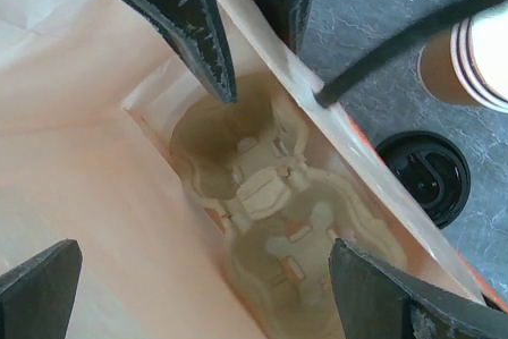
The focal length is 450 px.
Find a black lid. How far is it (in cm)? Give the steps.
Pixel: (425, 161)
Edge pixels: (402, 132), (463, 205)
Apparent size = sqrt((463 - 402)^2 + (205 - 132)^2) = 95 px
Actual size ≈ 7.7 cm
Depth = focal length * actual size / apparent size = 450 * 7.7 / 95 = 36.5 cm
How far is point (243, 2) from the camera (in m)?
0.12
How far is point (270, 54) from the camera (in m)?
0.12
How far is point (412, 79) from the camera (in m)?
0.37
